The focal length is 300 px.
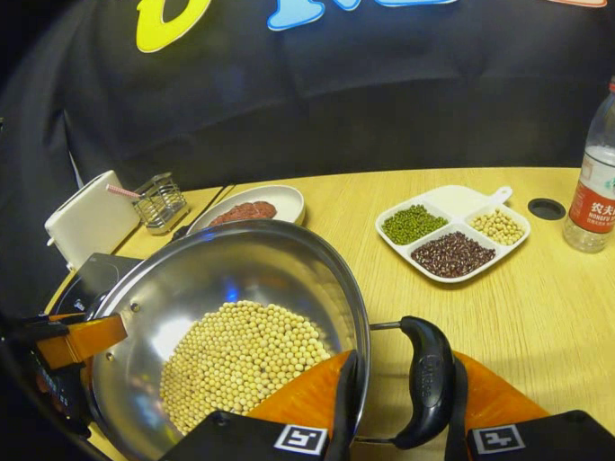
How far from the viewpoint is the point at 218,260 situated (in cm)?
27.8

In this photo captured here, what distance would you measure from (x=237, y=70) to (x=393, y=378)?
0.646 m

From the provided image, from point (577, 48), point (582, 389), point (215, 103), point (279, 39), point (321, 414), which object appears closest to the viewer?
point (321, 414)

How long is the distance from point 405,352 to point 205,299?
0.663 ft

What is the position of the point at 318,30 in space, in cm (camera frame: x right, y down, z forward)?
(-1.7, -41.3, 41.6)

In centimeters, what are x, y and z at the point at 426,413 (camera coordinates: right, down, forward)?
(3.7, 7.8, 8.1)

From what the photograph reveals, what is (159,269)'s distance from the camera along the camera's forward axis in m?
0.276

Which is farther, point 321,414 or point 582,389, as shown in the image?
point 582,389

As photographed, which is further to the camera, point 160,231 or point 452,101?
point 160,231

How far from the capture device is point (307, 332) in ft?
0.719

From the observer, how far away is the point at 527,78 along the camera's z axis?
32.1cm

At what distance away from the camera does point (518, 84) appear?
337 millimetres

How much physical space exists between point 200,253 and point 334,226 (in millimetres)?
205

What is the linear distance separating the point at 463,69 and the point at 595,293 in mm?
441

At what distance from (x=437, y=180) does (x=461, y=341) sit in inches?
13.32

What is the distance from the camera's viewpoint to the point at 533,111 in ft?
1.153

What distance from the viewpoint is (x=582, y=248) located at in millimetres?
214

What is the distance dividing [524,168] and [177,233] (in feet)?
2.139

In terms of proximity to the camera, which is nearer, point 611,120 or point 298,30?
point 611,120

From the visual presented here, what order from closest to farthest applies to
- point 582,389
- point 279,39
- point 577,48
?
1. point 582,389
2. point 577,48
3. point 279,39

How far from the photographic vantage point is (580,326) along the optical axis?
15.4 cm

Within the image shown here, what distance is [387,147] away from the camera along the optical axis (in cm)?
51.6

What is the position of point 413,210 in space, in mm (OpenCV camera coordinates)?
(141, -31, 368)
